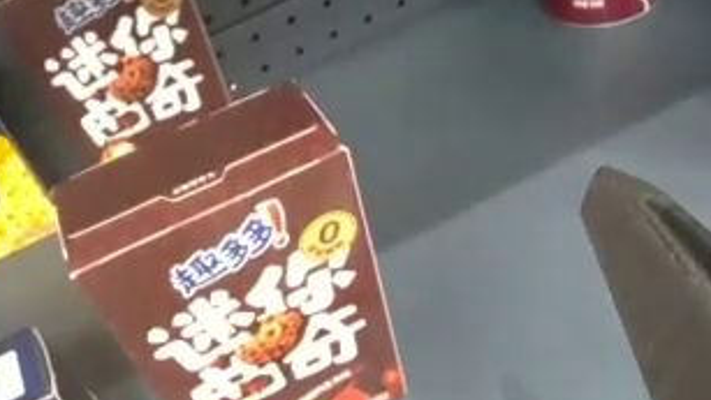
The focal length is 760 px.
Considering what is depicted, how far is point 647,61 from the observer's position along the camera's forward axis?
467mm

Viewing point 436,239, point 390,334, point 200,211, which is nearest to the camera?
point 200,211

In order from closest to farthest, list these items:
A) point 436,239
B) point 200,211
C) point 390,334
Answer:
point 200,211 < point 390,334 < point 436,239

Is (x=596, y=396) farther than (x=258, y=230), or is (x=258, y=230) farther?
(x=596, y=396)

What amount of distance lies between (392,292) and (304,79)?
0.178 meters

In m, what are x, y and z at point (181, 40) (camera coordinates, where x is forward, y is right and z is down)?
(0.395, -0.091, -0.083)

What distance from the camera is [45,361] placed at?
251mm

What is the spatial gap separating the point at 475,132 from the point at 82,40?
0.219 metres

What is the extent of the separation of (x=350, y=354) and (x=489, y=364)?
0.257ft

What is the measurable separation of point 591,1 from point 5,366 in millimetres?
383

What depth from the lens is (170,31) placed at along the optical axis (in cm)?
39.0

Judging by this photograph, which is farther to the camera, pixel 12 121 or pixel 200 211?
pixel 12 121

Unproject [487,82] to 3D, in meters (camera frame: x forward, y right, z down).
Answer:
(0.474, 0.074, -0.069)

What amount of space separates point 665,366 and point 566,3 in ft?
1.341

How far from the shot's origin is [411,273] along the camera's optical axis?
0.389 metres

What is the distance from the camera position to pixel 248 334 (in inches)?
10.37

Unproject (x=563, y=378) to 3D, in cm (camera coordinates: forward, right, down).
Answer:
(34.3, 8.6, 7.6)

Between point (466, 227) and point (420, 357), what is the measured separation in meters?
0.079

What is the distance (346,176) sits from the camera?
0.240 m

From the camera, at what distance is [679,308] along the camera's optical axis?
0.350 feet

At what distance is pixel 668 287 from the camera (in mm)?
109

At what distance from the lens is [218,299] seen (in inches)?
9.66

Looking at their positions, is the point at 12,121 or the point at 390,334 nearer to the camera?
the point at 390,334
